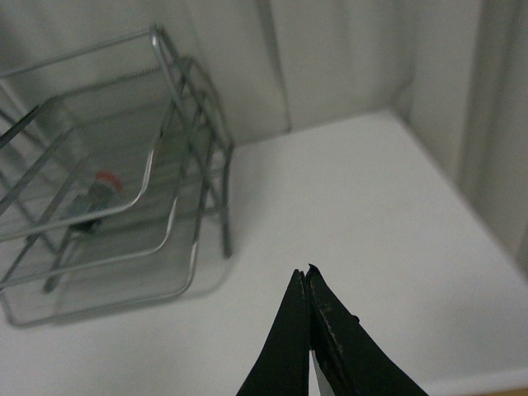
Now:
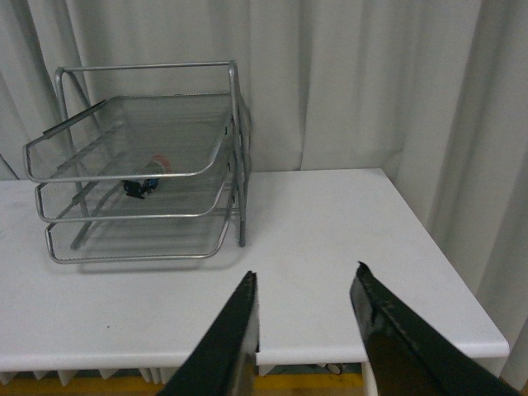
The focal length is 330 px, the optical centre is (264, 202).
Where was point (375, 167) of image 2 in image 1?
[382, 108]
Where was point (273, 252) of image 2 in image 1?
[264, 257]
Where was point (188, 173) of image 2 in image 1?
[119, 208]
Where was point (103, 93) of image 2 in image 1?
[36, 97]
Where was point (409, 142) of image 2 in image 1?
[420, 71]
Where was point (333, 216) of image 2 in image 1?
[334, 191]
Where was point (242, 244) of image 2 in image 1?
[227, 254]
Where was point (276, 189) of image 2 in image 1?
[265, 165]
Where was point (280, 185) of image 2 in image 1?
[268, 158]
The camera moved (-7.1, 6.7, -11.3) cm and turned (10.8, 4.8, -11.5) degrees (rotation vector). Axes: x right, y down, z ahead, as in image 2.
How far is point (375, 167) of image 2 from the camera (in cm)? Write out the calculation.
Same point in image 1: (382, 108)
Lens distortion: small
Without the rotation = (382, 108) rotated by (-10.8, -4.8, 11.5) degrees = (358, 195)
Parallax in y = 195 - 167 = 28 px
Pixels from centre = 195 - 202 = -7 px
Depth = (focal length * move down - pixels from centre * move ahead) / parallax = (330 * 6.7 - (-7) * (-11.3)) / 28 = (2211 - 79.1) / 28 = 2131.9 / 28 = 76.1 cm
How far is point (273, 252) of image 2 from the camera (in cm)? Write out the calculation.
Same point in image 1: (264, 257)
Lens distortion: small
Without the rotation = (264, 257) rotated by (-10.8, -4.8, 11.5) degrees = (218, 320)
Parallax in y = 320 - 252 = 68 px
Pixels from centre = 320 - 202 = 118 px
Depth = (focal length * move down - pixels from centre * move ahead) / parallax = (330 * 6.7 - 118 * (-11.3)) / 68 = (2211 - (-1333.4)) / 68 = 3544.4 / 68 = 52.1 cm
